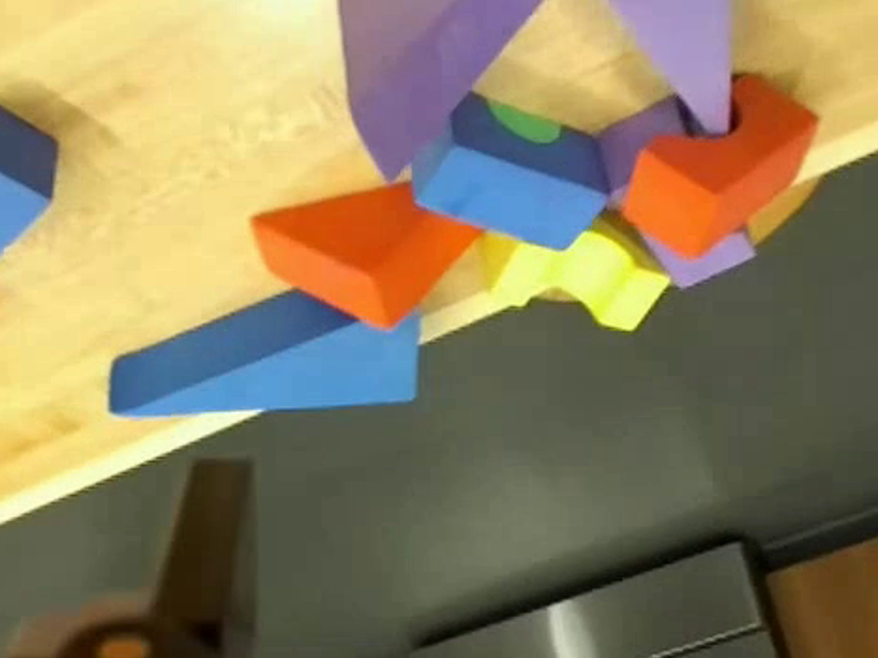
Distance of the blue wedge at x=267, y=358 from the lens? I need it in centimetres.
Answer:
64.0
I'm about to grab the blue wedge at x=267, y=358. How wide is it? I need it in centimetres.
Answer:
5.1
